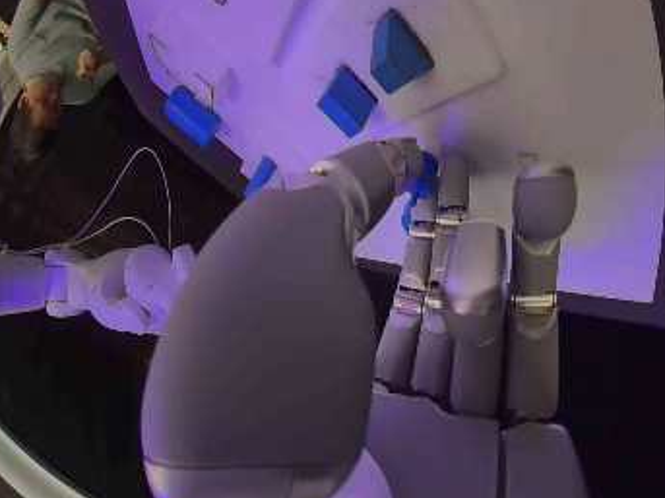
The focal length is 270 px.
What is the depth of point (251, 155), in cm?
30.5
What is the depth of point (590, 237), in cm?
11.8
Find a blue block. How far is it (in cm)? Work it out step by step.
Pixel: (398, 55)
Edge pixels: (376, 27), (412, 80)
Size in the image = √((412 − 376)² + (80 − 27)²) = 64 px
Actual size ≈ 2.0 cm
Depth = focal length × actual size / size in the image = 270 × 2.0 / 64 = 8.4 cm
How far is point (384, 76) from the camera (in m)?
0.083
